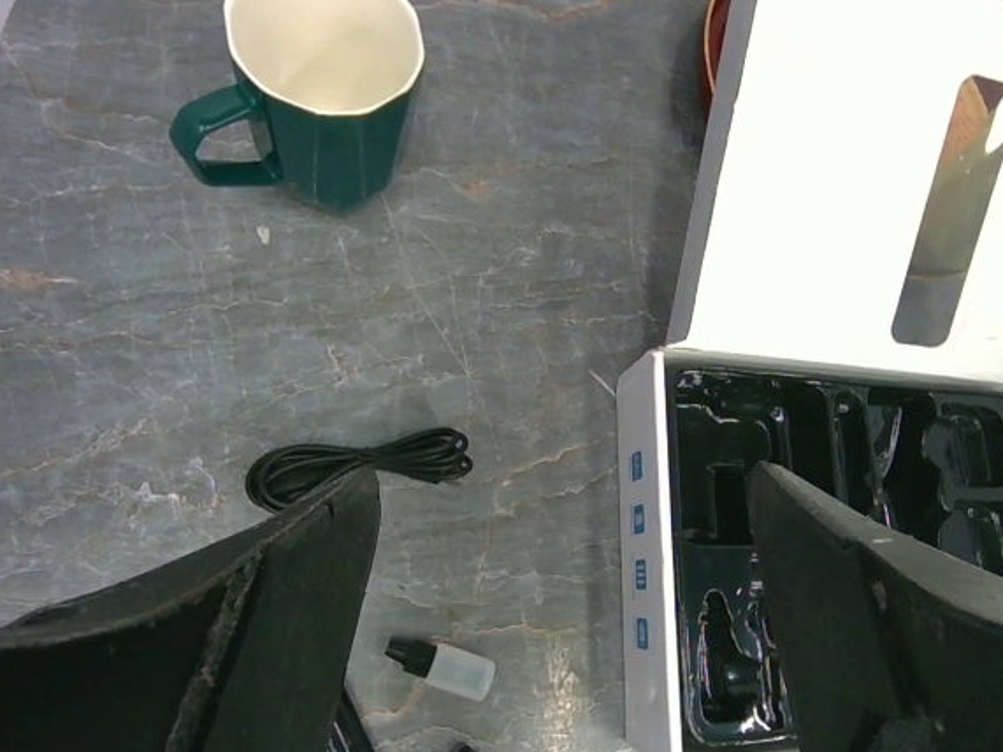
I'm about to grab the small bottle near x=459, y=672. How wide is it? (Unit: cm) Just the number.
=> 2.1
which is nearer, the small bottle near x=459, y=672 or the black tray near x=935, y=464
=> small bottle
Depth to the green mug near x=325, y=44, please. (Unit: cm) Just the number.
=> 33.7
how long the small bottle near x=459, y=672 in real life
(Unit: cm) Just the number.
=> 5.4
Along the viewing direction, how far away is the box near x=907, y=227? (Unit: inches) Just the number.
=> 15.2
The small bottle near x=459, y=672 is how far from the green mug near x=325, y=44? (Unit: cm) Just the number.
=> 31.8
